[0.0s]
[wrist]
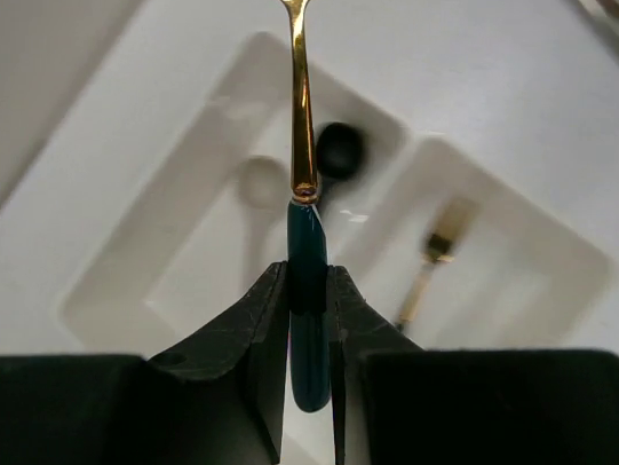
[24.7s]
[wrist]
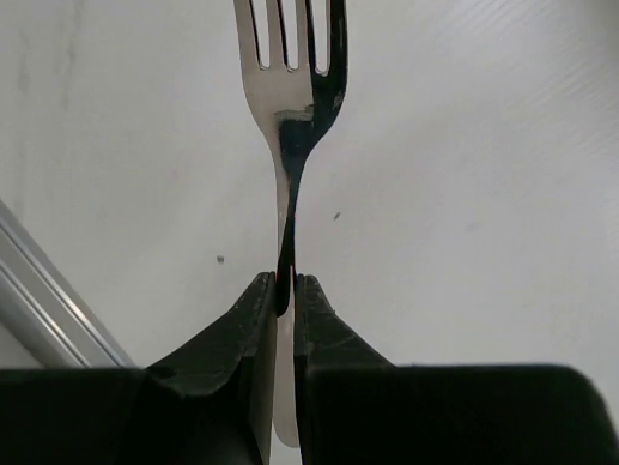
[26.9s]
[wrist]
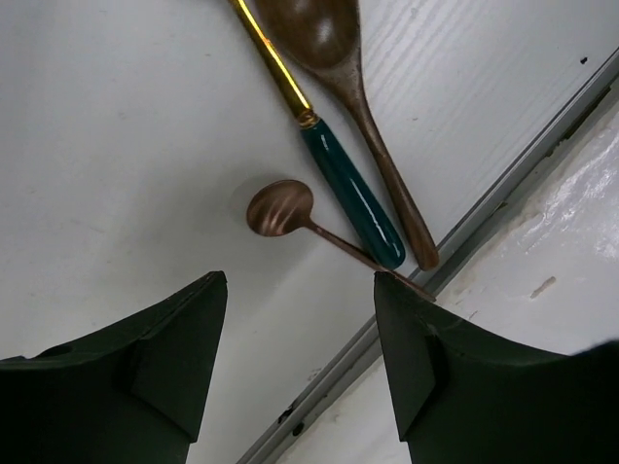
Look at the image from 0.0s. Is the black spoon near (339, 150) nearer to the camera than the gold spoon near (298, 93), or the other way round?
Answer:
Weighing the gold spoon near (298, 93) against the black spoon near (339, 150) for camera distance, the nearer is the gold spoon.
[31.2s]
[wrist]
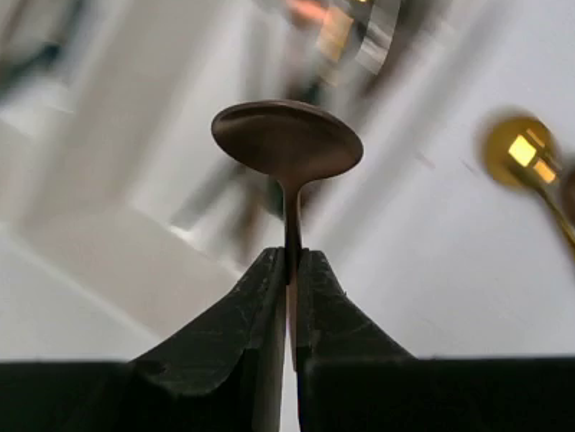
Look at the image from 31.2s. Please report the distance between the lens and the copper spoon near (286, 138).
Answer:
Relative to the camera, the copper spoon near (286, 138) sits at a depth of 5.9 inches.
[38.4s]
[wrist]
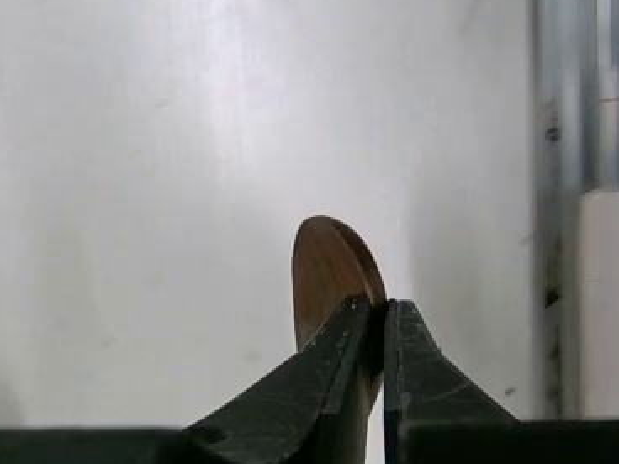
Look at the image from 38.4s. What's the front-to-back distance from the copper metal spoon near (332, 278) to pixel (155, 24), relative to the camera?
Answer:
Measured from the camera, pixel (155, 24) sits behind the copper metal spoon near (332, 278) by 4.0 inches.
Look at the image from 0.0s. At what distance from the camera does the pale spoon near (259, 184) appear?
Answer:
The pale spoon near (259, 184) sits 15.4 inches from the camera.
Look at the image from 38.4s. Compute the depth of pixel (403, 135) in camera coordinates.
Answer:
Pixel (403, 135) has a depth from the camera of 9.9 inches.
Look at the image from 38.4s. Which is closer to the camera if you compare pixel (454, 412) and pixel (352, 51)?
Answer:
The nearer to the camera, of pixel (454, 412) and pixel (352, 51), is pixel (454, 412).
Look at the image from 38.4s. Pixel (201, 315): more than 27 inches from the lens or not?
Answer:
no
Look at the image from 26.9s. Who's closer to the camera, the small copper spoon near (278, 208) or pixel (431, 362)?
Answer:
Of the small copper spoon near (278, 208) and pixel (431, 362), nearest the camera position is pixel (431, 362).
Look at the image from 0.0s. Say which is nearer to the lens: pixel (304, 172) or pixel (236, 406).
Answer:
Between pixel (304, 172) and pixel (236, 406), the one more in the foreground is pixel (236, 406).
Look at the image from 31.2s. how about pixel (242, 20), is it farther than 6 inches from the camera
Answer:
yes
